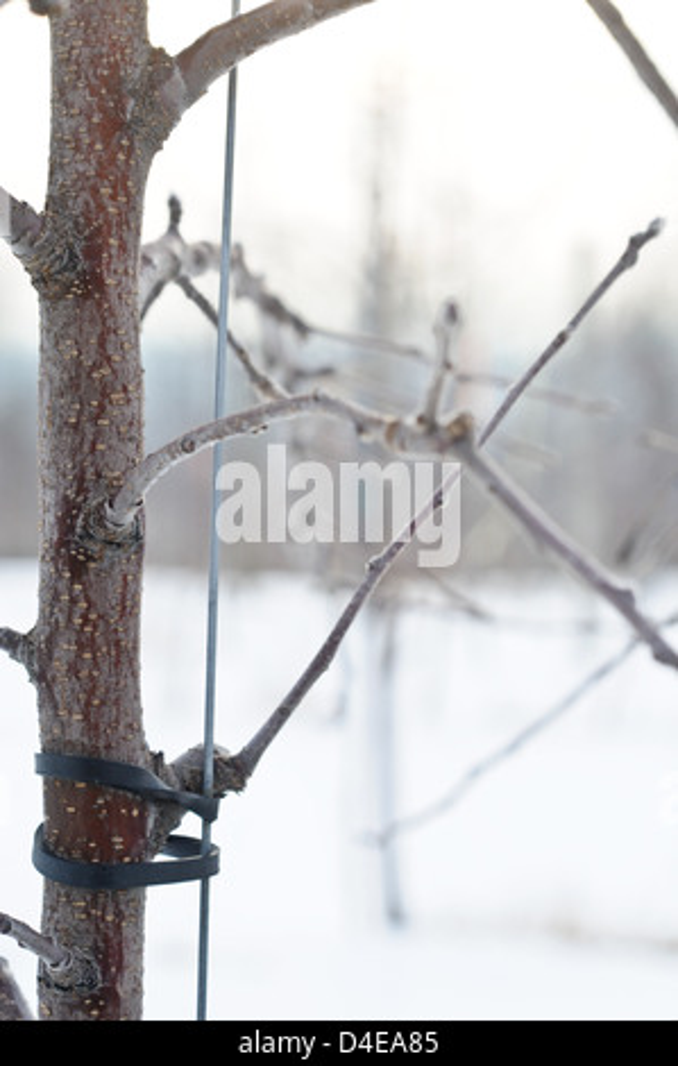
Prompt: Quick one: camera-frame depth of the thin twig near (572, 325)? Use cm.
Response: about 99.3 cm

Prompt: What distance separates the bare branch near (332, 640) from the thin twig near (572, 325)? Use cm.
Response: about 23.6 cm

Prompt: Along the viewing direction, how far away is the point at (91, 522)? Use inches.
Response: about 42.3 in

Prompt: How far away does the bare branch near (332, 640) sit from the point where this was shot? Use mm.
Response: about 1090 mm

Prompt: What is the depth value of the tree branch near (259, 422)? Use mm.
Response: about 952 mm

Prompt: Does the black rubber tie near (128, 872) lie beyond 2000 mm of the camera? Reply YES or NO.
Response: NO

